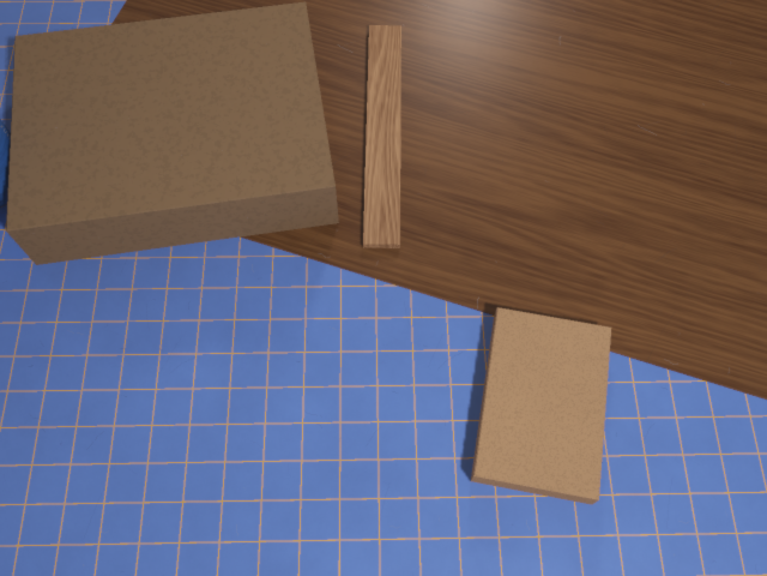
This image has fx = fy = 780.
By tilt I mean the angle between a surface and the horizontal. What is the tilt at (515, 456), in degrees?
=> Around 0 degrees.
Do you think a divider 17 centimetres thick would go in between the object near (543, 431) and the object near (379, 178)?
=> No.
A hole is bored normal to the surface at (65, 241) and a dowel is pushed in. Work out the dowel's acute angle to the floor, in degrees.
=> Around 0 degrees.
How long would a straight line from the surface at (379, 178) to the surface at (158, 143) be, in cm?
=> Around 17 centimetres.
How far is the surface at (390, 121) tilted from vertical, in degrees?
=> Around 90 degrees.
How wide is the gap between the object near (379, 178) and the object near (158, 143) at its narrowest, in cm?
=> Around 2 centimetres.
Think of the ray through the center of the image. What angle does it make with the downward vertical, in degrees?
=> Around 25 degrees.
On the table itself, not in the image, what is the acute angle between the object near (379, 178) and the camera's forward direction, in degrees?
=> Around 0 degrees.
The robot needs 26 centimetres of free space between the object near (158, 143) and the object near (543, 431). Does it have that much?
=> No.
